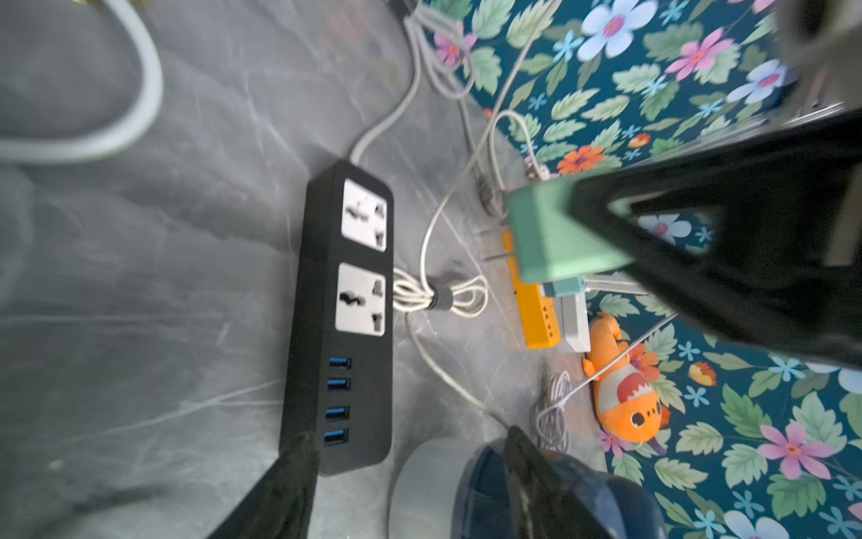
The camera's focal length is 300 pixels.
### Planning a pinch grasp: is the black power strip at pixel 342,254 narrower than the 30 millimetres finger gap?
No

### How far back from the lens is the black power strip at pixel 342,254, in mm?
Roughly 163 millimetres.

